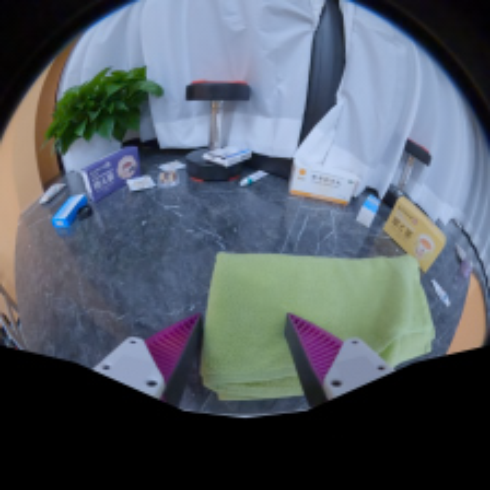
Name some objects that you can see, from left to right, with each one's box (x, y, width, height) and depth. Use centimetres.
purple box: [81, 147, 59, 54]; 39.0 cm
black red stool: [186, 81, 63, 101]; 31.7 cm
blue white small box: [203, 147, 49, 19]; 42.1 cm
white orange box: [289, 162, 70, 44]; 42.3 cm
blue white small box: [357, 195, 24, 33]; 38.8 cm

